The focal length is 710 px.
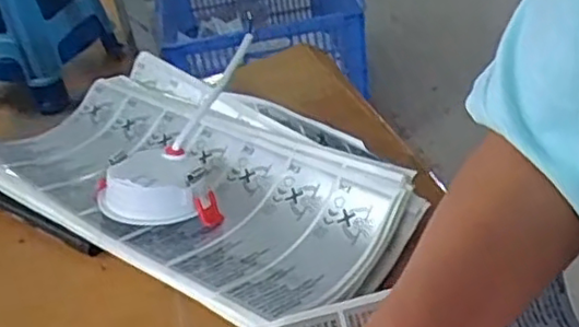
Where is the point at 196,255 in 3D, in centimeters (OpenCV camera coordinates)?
(-5.6, 5.5, 43.3)

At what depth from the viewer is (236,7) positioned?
8.087 feet

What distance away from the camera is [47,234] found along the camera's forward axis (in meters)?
0.509

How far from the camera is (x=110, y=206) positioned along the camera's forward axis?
0.458 m

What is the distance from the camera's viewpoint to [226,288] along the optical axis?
40.0 cm

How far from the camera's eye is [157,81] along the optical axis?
597mm

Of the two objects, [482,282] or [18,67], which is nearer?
[482,282]

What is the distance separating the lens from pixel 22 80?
240.1 centimetres

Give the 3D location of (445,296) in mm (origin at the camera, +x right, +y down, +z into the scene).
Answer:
(62, 53, 283)

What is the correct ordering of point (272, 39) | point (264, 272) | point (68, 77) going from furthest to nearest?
point (68, 77), point (272, 39), point (264, 272)

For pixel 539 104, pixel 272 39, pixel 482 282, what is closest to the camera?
pixel 482 282

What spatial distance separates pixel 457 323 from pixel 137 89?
0.391 meters

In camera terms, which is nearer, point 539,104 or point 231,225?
point 539,104

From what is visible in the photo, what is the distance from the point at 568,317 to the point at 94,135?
0.378 metres

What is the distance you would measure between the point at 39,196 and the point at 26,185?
0.019 meters

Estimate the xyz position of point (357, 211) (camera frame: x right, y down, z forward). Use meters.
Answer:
(0.042, 0.030, 0.441)

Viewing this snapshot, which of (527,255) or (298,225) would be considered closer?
(527,255)

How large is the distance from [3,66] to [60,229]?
2.061 meters

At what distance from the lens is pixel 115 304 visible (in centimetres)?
44.9

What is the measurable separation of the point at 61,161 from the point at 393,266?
10.57 inches

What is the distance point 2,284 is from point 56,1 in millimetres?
2181

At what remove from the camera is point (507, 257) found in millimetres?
309

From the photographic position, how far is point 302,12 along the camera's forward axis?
7.683 feet
